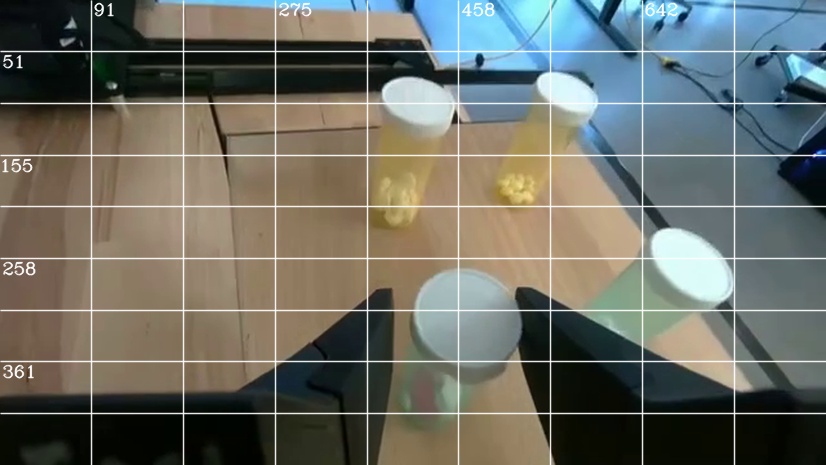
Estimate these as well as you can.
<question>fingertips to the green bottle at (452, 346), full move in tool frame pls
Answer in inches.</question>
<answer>0.1 in to the left, 0.0 in down, 0.7 in back</answer>
